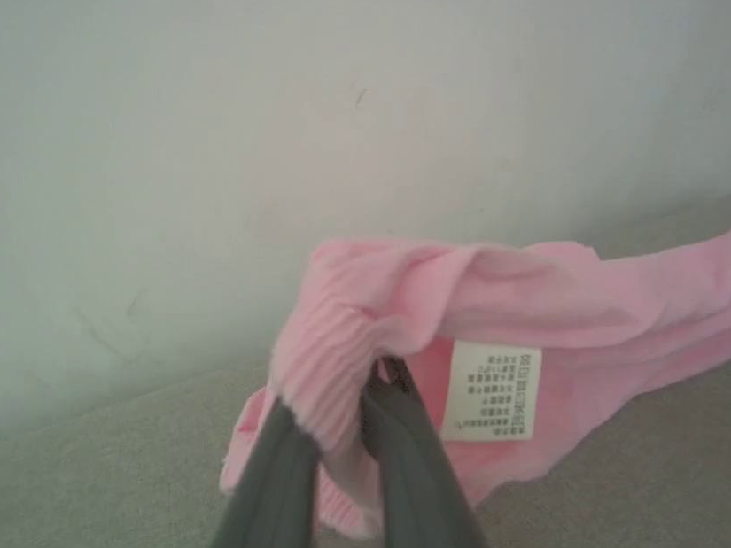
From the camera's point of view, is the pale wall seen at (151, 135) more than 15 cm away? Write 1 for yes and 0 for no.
1
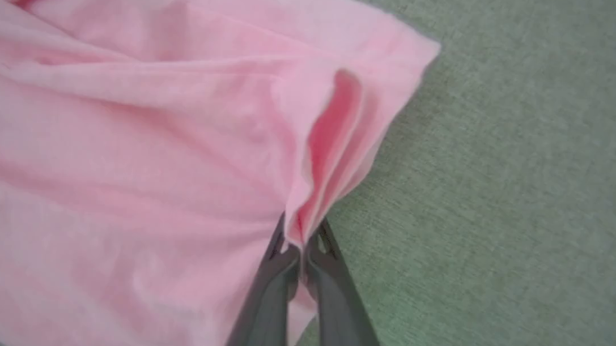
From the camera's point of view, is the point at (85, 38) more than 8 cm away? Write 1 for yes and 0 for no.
1
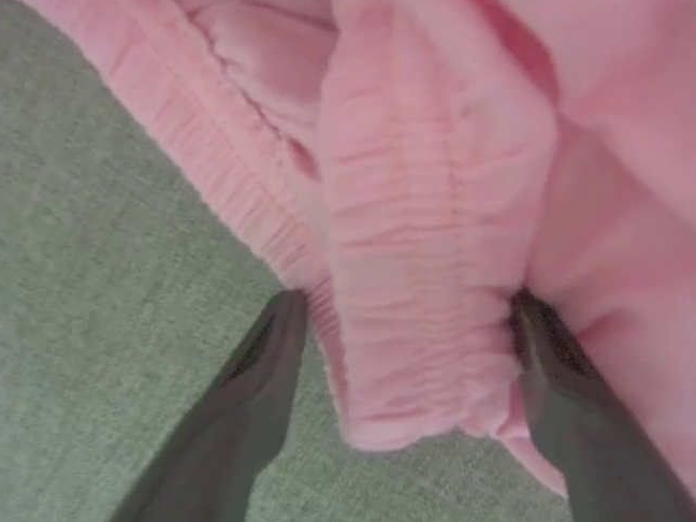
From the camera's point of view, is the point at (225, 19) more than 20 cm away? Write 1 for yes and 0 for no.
0
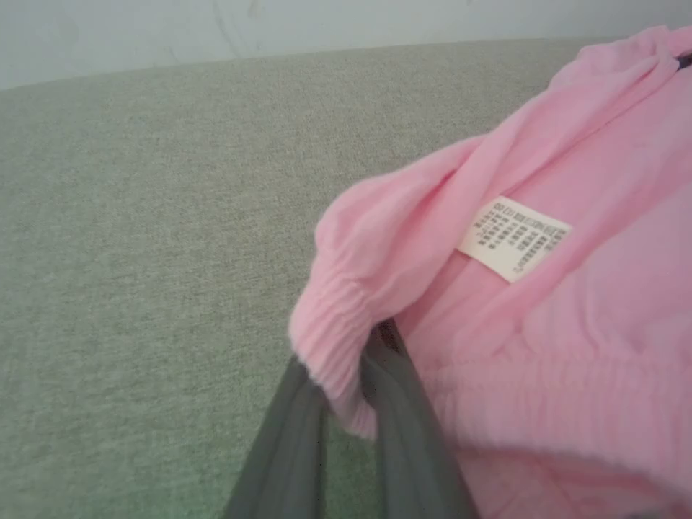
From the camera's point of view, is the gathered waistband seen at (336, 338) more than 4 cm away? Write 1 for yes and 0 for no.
1
